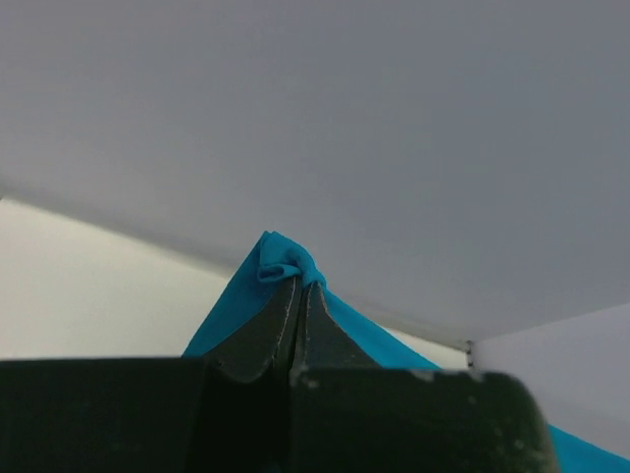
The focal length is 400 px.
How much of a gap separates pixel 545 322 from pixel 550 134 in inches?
23.48

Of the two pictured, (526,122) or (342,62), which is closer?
(342,62)

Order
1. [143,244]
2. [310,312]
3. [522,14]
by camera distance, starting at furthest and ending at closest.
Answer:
[143,244] → [522,14] → [310,312]

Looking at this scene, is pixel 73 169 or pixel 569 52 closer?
pixel 569 52

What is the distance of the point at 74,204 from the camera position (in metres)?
0.508

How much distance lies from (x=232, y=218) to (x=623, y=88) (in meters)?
0.422

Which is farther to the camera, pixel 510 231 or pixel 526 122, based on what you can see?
pixel 510 231

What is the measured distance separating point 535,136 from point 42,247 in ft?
1.883

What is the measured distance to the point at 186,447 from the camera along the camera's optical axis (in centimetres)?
3.3

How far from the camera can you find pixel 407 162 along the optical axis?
1.368 feet

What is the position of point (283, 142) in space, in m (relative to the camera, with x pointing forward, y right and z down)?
(0.397, -0.031, -0.093)

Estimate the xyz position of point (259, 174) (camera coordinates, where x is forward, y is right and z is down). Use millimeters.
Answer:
(443, -61, -68)

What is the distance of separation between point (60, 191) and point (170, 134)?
195 mm

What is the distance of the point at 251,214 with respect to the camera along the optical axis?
1.678ft

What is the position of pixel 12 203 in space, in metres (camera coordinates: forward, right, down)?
(0.497, -0.379, -0.042)

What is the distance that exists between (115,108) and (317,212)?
24.7 cm

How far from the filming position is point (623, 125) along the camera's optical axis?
36.4 centimetres

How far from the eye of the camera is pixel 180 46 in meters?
0.311

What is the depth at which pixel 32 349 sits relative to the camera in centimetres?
44.8

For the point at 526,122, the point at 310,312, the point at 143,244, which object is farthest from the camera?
the point at 143,244

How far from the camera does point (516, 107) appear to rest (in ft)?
1.146

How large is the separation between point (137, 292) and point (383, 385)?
0.573 m

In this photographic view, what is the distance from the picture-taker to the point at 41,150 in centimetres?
42.1
